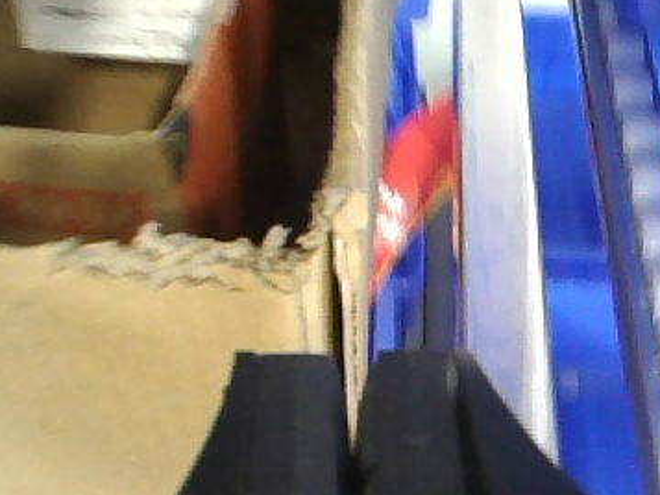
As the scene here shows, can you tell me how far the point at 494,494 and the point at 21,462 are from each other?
0.20 m

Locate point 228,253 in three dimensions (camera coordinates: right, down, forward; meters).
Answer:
(-0.020, 0.001, 0.180)

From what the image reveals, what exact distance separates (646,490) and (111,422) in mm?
223

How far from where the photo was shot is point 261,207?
0.41m

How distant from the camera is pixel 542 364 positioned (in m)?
0.37

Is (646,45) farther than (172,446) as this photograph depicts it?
Yes

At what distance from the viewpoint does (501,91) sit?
0.47 m

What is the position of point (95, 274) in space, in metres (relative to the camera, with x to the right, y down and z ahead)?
(-0.047, 0.005, 0.188)

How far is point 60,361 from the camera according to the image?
21.4cm

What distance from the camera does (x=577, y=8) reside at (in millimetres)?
531

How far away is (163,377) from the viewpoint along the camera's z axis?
0.692ft

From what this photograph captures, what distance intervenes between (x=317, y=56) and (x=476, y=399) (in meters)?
0.40

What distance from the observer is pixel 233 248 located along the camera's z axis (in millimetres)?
179

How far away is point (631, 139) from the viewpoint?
48.0 centimetres

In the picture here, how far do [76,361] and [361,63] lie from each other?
94 mm

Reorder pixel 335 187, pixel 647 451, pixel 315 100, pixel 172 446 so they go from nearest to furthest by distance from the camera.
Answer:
pixel 335 187
pixel 172 446
pixel 647 451
pixel 315 100

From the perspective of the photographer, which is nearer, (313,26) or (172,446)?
(172,446)

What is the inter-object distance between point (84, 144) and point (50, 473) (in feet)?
0.32

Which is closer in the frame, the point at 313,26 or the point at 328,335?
the point at 328,335

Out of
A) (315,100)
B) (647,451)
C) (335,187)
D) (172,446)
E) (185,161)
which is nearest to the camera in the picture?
(335,187)

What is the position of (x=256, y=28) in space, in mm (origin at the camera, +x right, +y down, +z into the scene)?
(-32, -94, 388)

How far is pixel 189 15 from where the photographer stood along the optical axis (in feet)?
1.36
